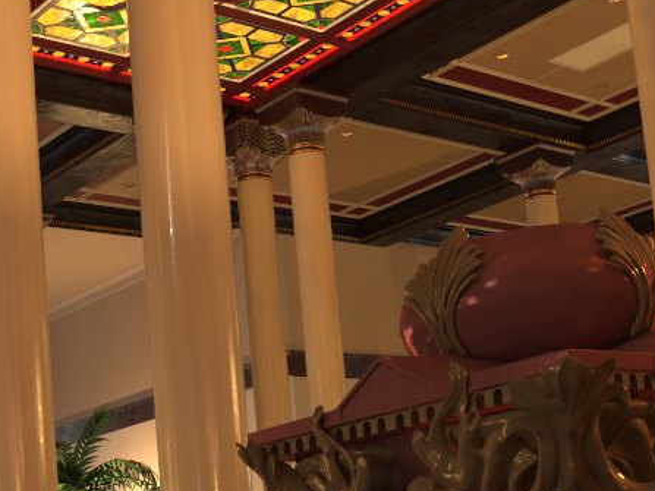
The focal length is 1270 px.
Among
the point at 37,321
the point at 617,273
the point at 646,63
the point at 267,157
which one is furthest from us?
the point at 267,157

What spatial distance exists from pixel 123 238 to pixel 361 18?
23.9 ft

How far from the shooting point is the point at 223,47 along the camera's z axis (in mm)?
11841

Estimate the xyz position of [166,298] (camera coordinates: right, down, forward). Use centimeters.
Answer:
(-60, 21, 489)

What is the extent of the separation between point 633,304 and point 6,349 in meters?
3.35

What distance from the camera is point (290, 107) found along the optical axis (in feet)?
39.7

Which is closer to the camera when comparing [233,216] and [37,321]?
[37,321]

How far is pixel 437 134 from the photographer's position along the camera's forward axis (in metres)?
13.7

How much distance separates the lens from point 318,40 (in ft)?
38.6

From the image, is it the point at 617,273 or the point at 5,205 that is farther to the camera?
the point at 5,205

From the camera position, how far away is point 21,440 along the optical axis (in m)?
4.22

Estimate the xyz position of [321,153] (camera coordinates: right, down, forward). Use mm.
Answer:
(-49, -854, 12228)

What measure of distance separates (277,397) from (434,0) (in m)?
3.91

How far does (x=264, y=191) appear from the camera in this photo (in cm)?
1275

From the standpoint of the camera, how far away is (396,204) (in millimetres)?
17029

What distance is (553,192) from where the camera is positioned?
14398 millimetres

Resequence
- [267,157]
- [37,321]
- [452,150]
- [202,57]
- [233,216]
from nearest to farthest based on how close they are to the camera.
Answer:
[37,321] < [202,57] < [267,157] < [452,150] < [233,216]

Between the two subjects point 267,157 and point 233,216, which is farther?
point 233,216

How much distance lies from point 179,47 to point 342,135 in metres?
9.26

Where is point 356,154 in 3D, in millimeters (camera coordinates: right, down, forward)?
(348, -1036, 15038)

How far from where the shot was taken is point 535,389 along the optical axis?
3.38 ft

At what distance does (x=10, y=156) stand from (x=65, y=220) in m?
11.3

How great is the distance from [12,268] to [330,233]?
25.4 ft
